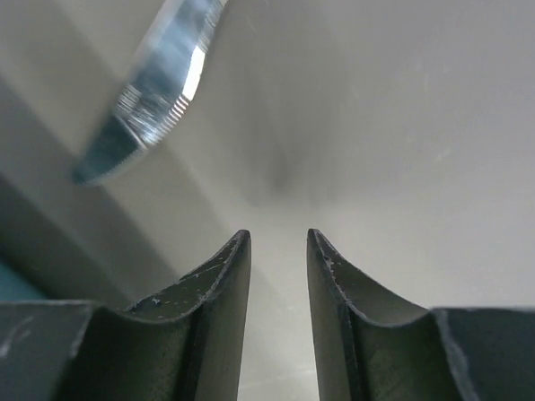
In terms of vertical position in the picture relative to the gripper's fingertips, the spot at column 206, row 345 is further down.
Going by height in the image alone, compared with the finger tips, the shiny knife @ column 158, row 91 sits higher.
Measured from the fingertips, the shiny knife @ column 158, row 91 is 76 mm away.
